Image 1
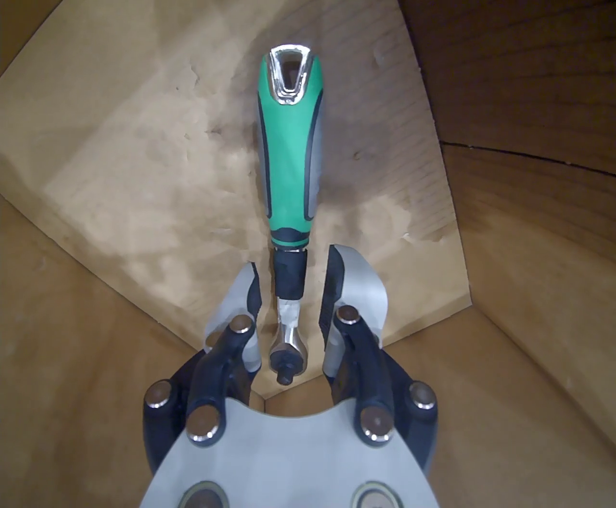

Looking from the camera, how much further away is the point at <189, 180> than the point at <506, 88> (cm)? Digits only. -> 5.2
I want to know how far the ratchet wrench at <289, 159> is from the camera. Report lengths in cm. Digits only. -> 10.2
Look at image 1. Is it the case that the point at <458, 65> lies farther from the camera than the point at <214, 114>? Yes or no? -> No
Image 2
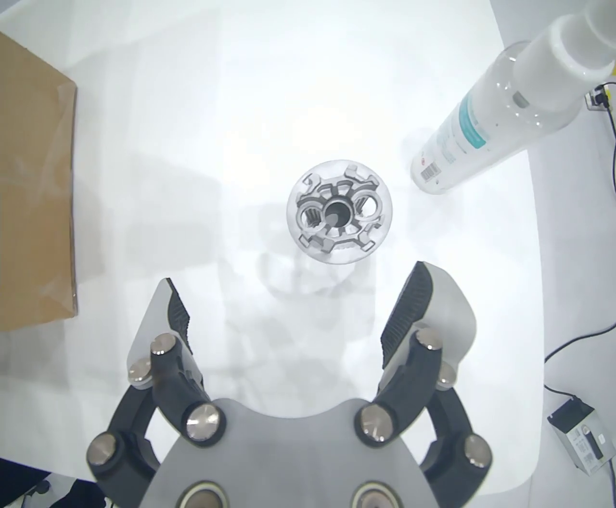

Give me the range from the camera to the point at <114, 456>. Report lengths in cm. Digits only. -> 6.2
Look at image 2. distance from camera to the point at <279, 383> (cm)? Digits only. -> 19.9
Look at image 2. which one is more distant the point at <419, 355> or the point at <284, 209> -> point at <284, 209>
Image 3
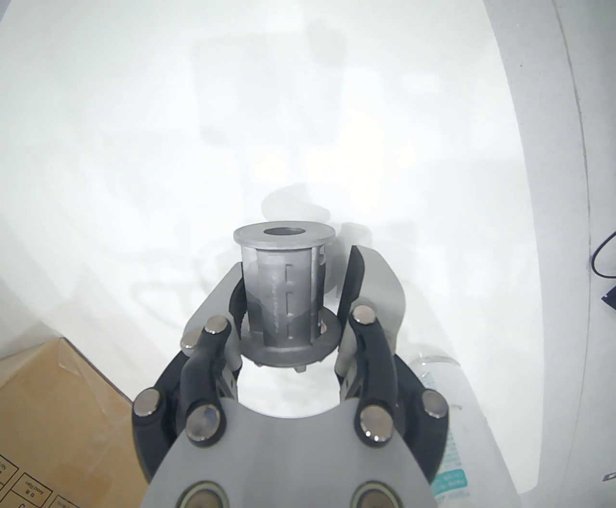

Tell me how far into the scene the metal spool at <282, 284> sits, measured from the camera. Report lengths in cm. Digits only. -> 9.3
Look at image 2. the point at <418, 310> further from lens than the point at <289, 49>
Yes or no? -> No
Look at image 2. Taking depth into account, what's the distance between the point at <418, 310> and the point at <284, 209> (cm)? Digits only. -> 13.5
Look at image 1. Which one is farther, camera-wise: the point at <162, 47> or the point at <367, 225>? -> point at <367, 225>
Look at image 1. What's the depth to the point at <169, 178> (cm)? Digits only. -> 12.4
